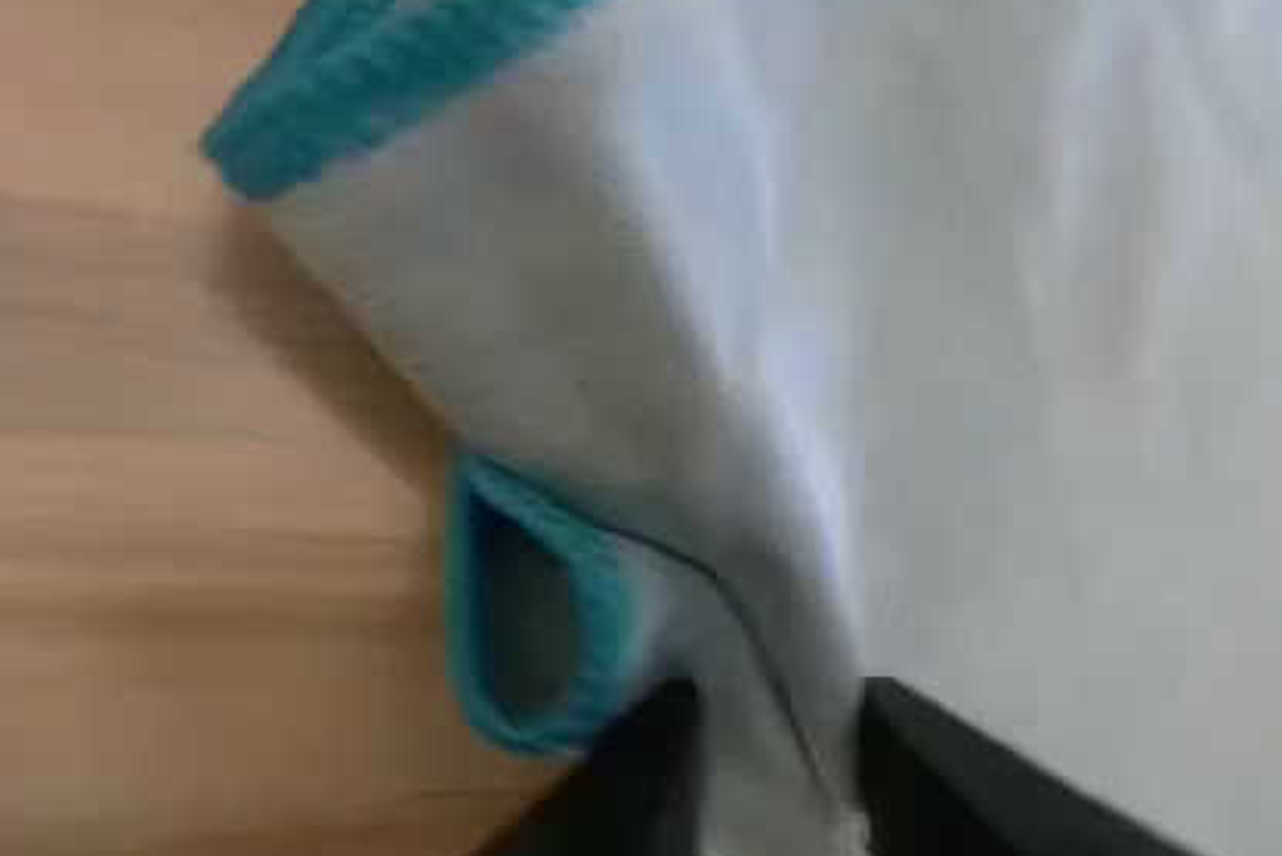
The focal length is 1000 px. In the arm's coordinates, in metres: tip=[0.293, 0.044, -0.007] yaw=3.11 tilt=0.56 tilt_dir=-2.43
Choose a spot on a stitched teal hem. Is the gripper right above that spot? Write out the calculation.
Stitched teal hem: pixel (594, 622)
Spot straight below the gripper: (757, 722)
Gap right in the picture ≈ -0.020 m
Gap up in the picture ≈ 0.012 m
Picture right, in the arm's axes = (cos(yaw), sin(yaw)) = (cos(3.11), sin(3.11)) = (-1.000, 0.032)
Picture up, in the arm's axes = (-sin(yaw), cos(yaw)) = (-0.032, -1.000)
Move = gap right · picture right + gap up · picture up = -0.020 · (-1.000, 0.032) + 0.012 · (-0.032, -1.000) = (0.020, -0.013) m
Target = tip + move = (0.293, 0.044) + (0.020, -0.013) = (0.313, 0.031) m
Length of the move = √(0.020² + (-0.013)²) = 0.024 m
Lined up (within 0.02 m)? 0.024 ≥ 0.02, so no
